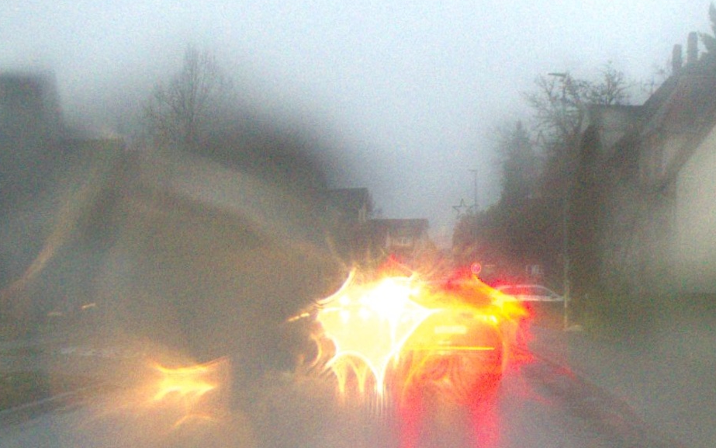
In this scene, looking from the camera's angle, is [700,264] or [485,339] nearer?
[485,339]

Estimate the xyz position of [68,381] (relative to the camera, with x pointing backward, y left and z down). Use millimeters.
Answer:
(-19278, 4285, 2245)

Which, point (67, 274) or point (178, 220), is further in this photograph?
point (67, 274)

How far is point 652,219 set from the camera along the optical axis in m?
45.5

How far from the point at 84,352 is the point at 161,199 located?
76.8 feet

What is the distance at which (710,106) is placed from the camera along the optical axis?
44.2m

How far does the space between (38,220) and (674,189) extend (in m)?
26.0

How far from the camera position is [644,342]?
93.6ft

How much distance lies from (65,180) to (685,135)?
26.7 metres

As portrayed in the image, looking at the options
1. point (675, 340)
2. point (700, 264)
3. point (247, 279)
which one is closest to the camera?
point (675, 340)

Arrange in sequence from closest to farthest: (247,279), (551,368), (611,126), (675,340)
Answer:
1. (551,368)
2. (675,340)
3. (611,126)
4. (247,279)

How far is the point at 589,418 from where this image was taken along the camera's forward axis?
14671mm

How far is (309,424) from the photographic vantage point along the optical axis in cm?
1429

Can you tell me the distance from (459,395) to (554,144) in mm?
24203

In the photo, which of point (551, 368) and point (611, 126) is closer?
point (551, 368)

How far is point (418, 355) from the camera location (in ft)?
65.2

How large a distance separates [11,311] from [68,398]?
1265 inches

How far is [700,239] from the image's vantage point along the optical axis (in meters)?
41.3

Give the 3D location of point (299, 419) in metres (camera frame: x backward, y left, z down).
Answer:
(-14.87, 0.69, 2.19)

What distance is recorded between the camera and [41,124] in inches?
2101

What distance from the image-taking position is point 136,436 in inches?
532

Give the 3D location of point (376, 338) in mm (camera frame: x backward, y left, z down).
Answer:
(-19891, -302, 1722)

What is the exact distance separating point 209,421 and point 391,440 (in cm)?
284
